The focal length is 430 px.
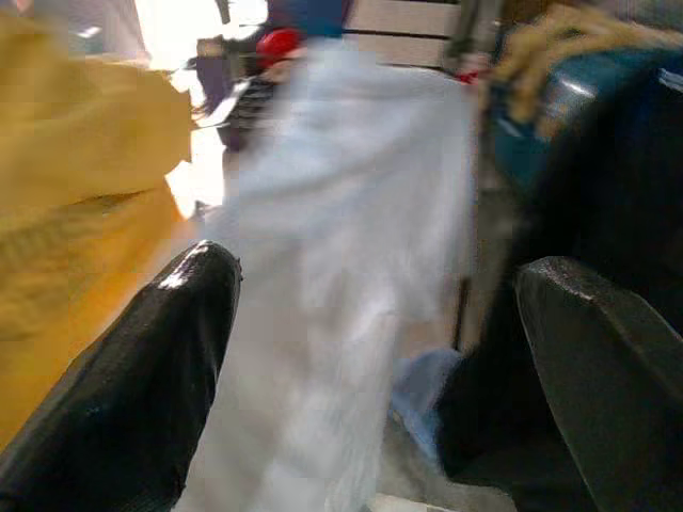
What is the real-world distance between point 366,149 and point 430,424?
0.775m

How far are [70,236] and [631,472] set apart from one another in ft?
0.949

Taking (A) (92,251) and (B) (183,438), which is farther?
(A) (92,251)

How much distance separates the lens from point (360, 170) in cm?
27.9

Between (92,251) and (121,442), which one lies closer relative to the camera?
(121,442)

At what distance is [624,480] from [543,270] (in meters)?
0.040

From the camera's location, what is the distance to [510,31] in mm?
892

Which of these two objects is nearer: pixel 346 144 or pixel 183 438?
pixel 183 438

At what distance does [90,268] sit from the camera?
0.274m

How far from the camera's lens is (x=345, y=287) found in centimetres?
32.8

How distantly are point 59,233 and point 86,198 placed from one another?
0.110 ft

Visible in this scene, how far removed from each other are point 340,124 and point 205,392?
0.657 feet

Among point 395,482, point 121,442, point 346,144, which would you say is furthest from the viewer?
point 395,482

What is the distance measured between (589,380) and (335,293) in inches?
9.87

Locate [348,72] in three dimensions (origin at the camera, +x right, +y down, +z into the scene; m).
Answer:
(0.004, -0.097, 0.233)

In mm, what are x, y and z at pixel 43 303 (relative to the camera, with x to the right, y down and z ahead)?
(-171, 29, 248)

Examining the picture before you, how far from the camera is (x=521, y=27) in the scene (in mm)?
865

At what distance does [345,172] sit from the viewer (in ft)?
0.883

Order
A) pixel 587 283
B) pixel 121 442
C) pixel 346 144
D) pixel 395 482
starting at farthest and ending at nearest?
1. pixel 395 482
2. pixel 346 144
3. pixel 587 283
4. pixel 121 442

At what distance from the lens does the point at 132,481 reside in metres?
0.061

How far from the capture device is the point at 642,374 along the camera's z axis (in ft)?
0.210

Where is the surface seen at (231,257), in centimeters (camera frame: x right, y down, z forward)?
(-2.4, 0.1, 9.6)

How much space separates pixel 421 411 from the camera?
92.1 cm
